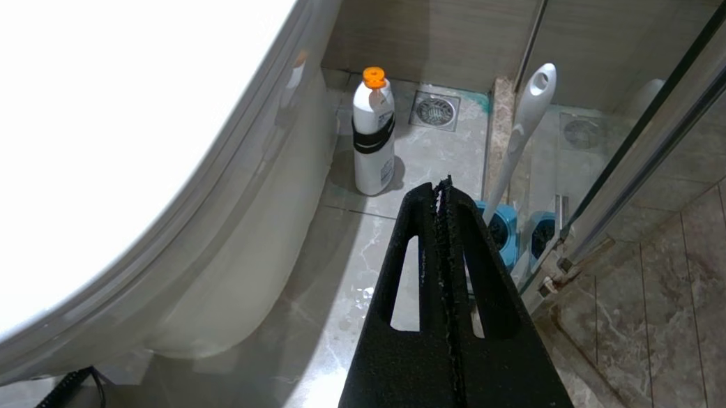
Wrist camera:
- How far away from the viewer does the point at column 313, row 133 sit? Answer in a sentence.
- The point at column 313, row 133 lies at roughly 79.0 cm from the camera.
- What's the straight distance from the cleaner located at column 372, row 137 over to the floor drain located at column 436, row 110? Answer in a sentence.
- The distance separating the cleaner located at column 372, row 137 and the floor drain located at column 436, row 110 is roughly 30.4 cm.
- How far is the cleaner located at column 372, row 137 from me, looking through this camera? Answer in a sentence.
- The distance from the camera to the cleaner located at column 372, row 137 is 71.2 cm.
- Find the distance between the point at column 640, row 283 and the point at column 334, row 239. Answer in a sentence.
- As the crow flies, the point at column 640, row 283 to the point at column 334, row 239 is 53.2 cm.
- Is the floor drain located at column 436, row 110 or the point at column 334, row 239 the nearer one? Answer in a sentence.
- Checking the floor drain located at column 436, row 110 against the point at column 334, row 239, the one with less depth is the point at column 334, row 239.
